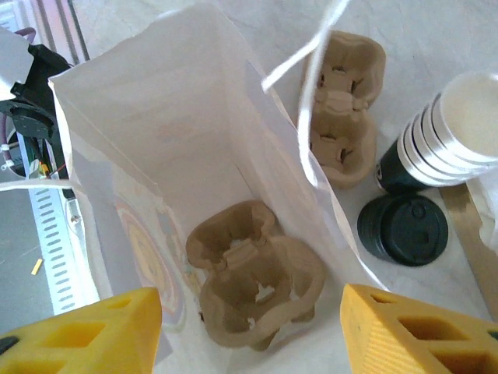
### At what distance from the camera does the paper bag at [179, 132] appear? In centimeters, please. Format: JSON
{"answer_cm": 30.8}

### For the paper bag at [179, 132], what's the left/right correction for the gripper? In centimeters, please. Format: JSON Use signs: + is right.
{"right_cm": -6.9}

